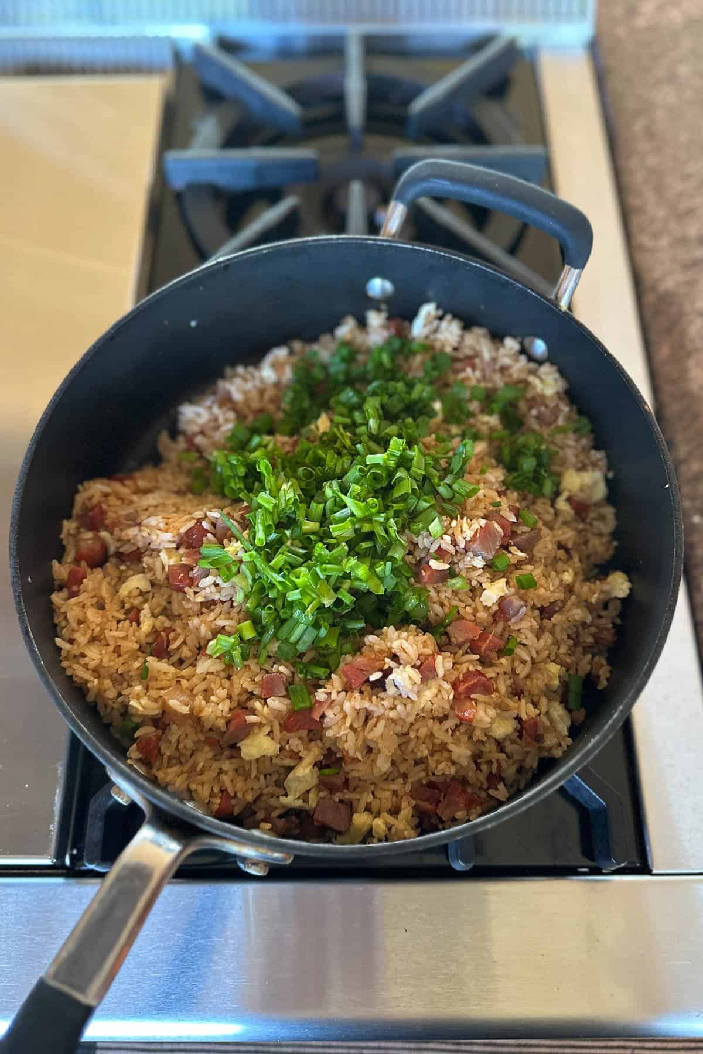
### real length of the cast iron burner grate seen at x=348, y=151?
9.5 inches

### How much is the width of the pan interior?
12.5 inches

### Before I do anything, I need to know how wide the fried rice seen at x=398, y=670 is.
10.7 inches

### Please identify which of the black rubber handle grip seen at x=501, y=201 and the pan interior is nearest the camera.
the black rubber handle grip

